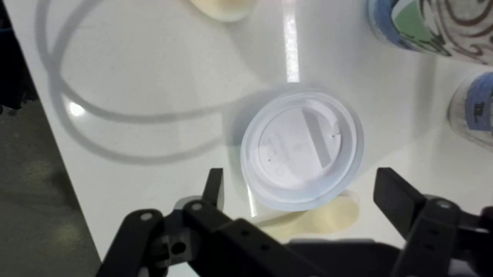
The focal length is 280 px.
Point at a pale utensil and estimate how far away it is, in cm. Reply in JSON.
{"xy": [335, 215], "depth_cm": 23.5}
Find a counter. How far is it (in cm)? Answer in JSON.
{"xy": [146, 69], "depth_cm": 18.4}
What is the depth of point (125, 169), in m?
0.203
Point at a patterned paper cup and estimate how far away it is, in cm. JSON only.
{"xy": [443, 26], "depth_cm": 13.3}
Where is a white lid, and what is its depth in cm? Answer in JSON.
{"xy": [296, 153], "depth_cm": 22.0}
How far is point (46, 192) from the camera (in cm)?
113.4
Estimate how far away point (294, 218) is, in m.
0.235
